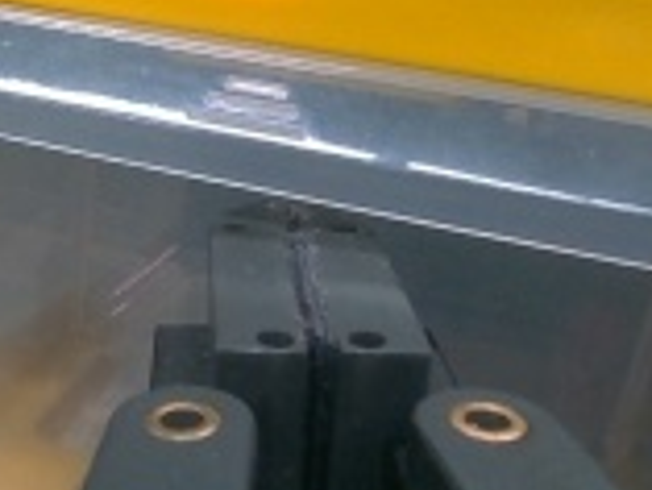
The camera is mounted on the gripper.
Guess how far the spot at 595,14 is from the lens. 9.1 centimeters
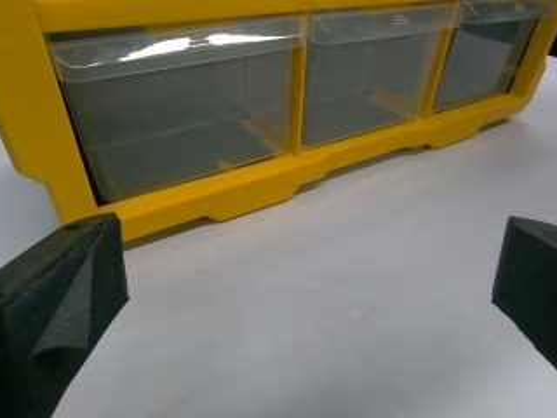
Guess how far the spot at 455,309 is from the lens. 18.1 centimeters
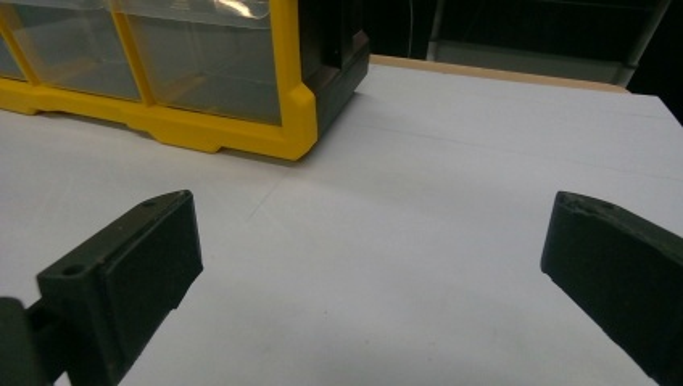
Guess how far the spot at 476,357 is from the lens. 14.4 centimeters
